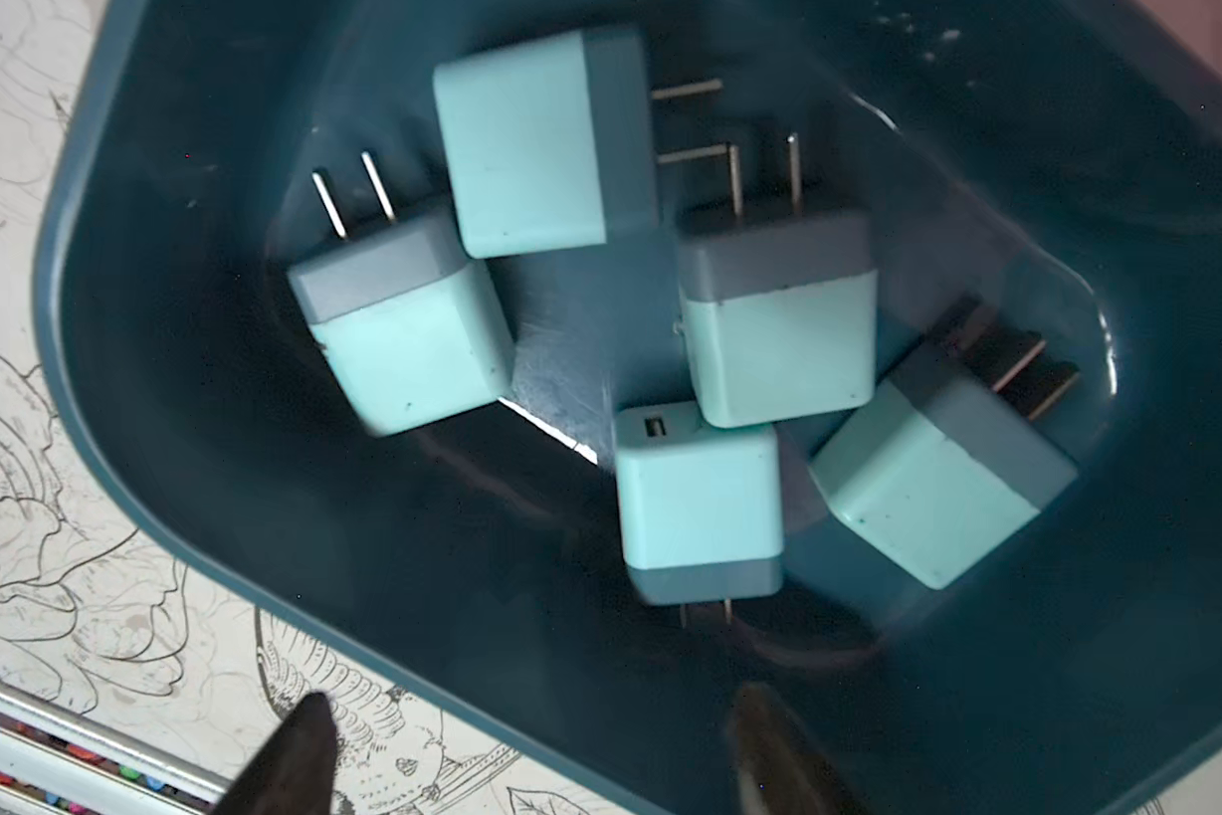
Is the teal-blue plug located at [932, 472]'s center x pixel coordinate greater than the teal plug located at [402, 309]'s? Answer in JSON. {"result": "yes"}
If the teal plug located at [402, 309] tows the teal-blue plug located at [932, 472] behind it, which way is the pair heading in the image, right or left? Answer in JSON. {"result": "left"}
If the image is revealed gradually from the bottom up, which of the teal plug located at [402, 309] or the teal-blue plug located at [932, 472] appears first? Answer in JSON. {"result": "the teal-blue plug"}
